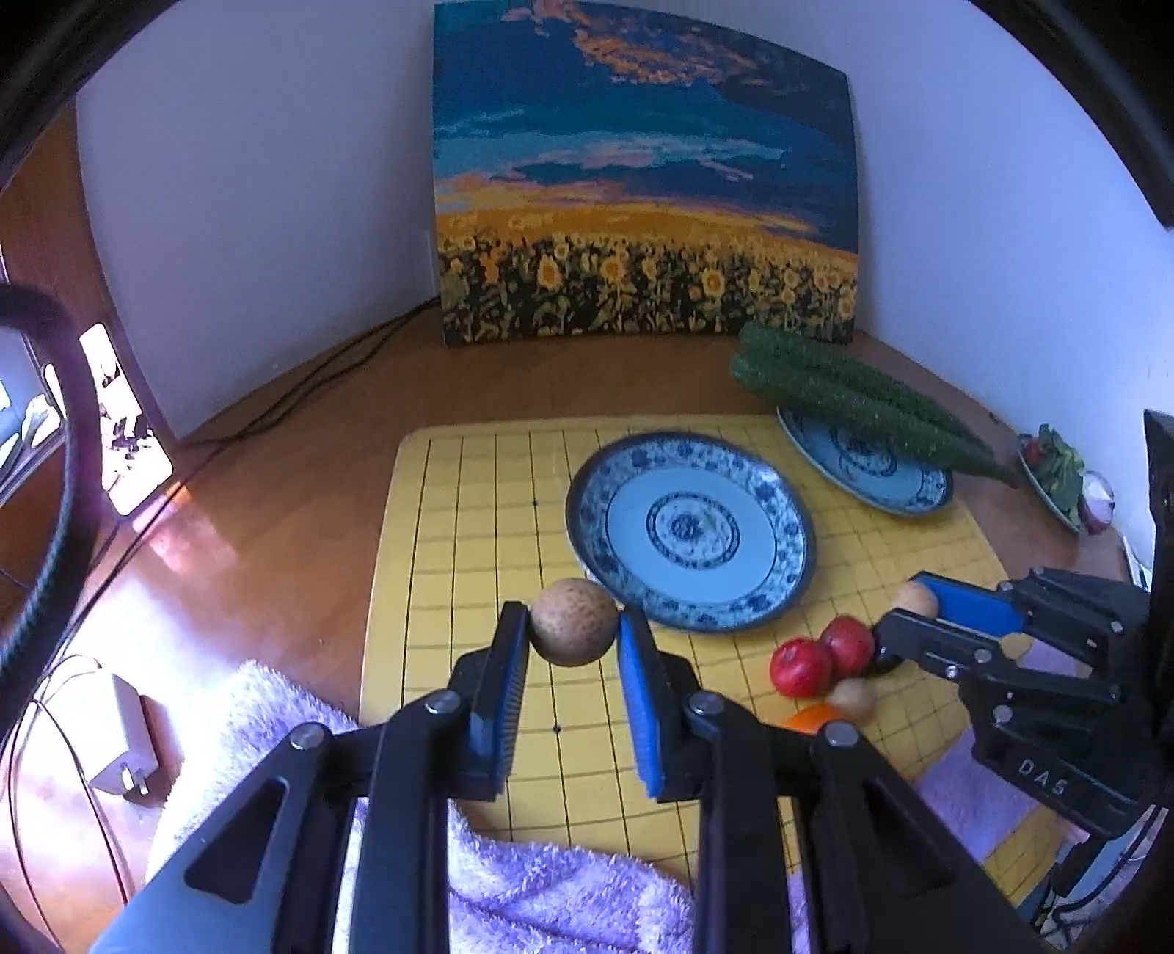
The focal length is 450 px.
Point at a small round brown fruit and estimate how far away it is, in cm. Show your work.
Position in the image: (572, 614)
Endpoints: (531, 622), (618, 622)
Apparent span = 618 - 531 = 87 px
Physical span ≈ 2.2 cm
Distance from the camera = focal length · physical span / apparent span = 450 · 2.2 / 87 = 11.4 cm
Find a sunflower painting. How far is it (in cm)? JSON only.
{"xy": [637, 170], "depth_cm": 34.6}
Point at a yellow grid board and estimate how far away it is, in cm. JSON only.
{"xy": [475, 528], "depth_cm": 25.6}
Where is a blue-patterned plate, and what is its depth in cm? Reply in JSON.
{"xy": [690, 528], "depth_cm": 25.5}
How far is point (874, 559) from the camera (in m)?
0.247
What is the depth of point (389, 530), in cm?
25.2
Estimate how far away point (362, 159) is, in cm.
30.7
